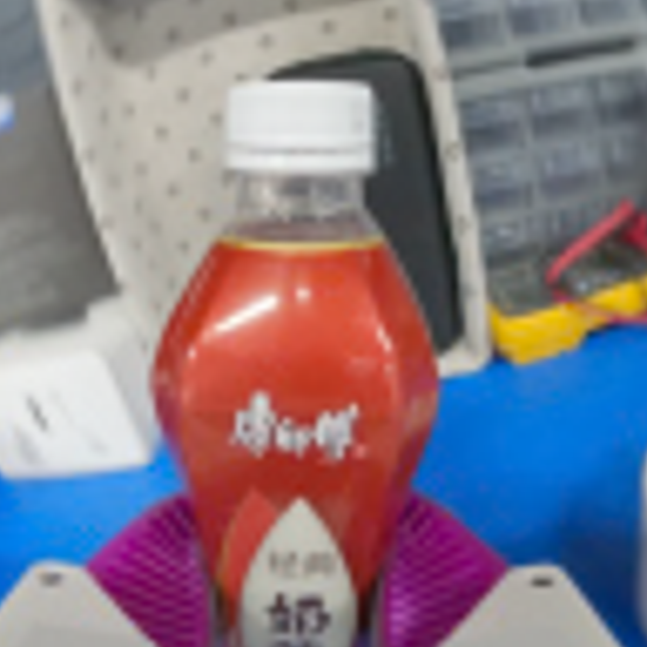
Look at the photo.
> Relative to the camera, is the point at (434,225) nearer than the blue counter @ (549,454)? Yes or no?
No
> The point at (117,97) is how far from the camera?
41.5 cm
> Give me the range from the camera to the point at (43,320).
46.0 cm
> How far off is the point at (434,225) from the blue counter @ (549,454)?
16.3 cm
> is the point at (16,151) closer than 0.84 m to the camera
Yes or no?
Yes
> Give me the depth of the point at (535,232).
47.0 cm
